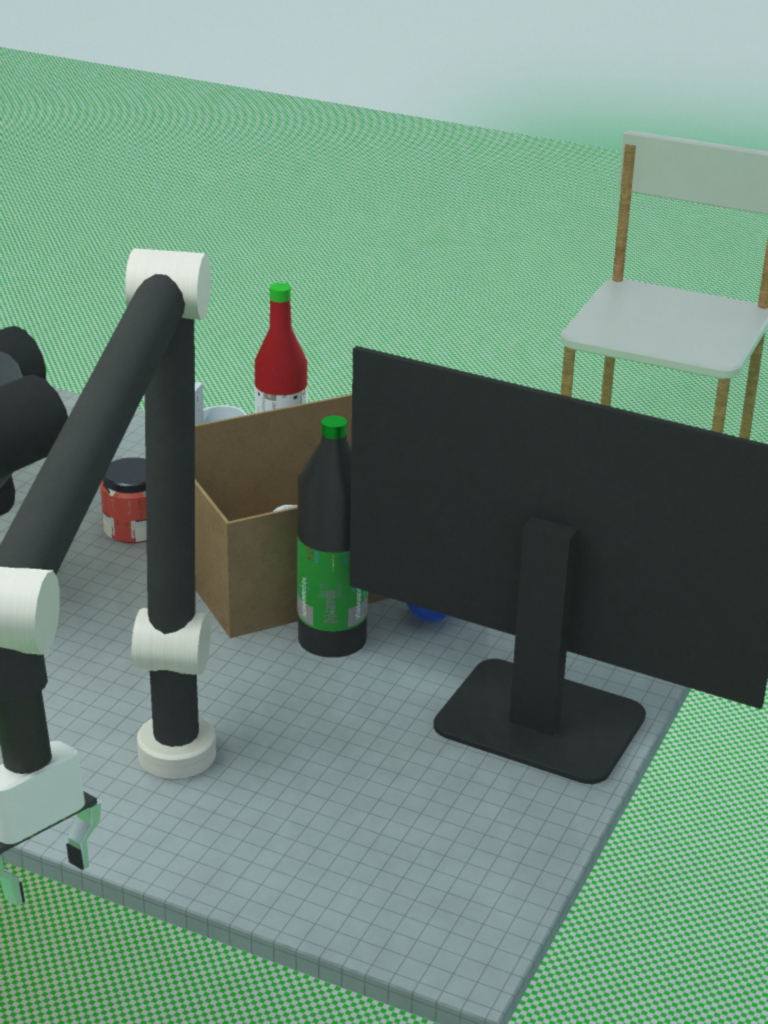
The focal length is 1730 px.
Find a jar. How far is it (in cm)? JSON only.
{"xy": [125, 500], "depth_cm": 235.8}
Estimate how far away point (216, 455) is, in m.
2.376
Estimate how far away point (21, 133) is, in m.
6.799
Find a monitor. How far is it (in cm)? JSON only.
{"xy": [559, 550], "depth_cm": 190.7}
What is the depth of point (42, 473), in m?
1.494
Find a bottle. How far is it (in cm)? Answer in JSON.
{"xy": [328, 550], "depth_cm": 209.5}
